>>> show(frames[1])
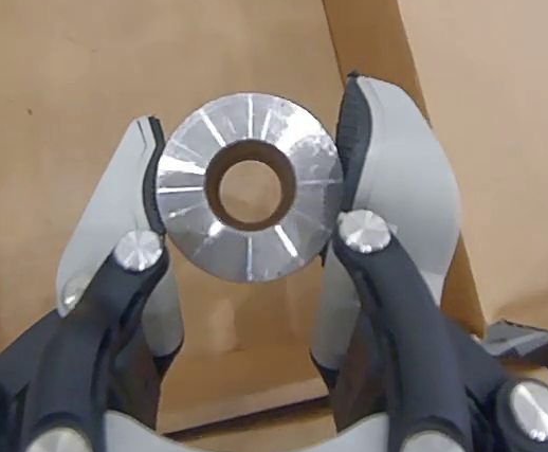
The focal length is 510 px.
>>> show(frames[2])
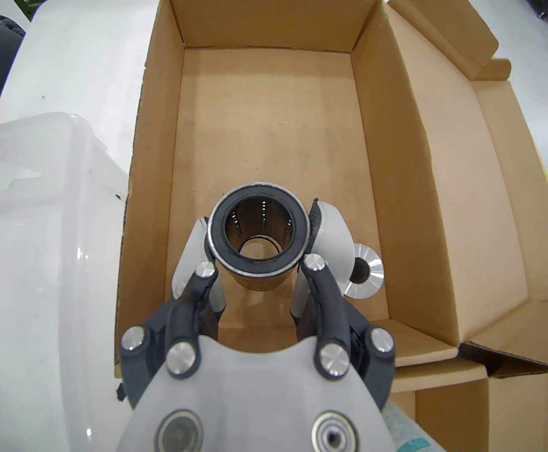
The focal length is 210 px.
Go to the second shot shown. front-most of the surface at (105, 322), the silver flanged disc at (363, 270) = silver flanged disc at (363, 270)
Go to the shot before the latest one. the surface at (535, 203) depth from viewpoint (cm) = 20
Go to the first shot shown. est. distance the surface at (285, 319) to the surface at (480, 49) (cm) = 14
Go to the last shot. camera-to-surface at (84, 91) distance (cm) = 22
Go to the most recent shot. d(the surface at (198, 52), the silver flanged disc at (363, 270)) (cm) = 29
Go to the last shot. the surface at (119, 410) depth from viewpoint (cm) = 16
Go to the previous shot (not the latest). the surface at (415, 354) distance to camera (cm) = 8
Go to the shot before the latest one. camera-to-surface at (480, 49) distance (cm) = 20
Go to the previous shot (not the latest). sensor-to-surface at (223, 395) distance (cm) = 18
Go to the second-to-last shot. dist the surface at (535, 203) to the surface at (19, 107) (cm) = 23
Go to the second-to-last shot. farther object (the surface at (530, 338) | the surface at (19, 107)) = surface at (19, 107)
